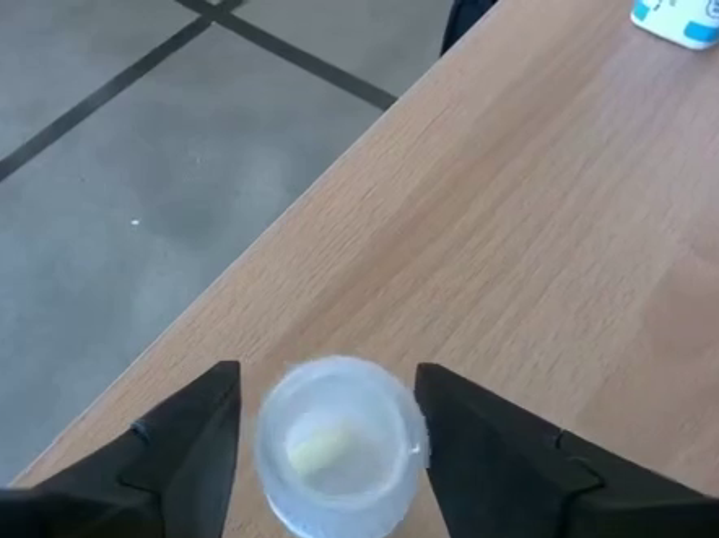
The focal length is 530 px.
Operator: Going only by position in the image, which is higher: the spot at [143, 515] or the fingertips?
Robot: the fingertips
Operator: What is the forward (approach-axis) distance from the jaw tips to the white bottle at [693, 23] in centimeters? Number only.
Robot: 14.3
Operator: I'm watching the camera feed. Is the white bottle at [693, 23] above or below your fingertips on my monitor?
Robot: above
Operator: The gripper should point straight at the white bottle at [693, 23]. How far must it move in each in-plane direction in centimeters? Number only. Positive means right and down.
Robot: [15.5, -8.8]
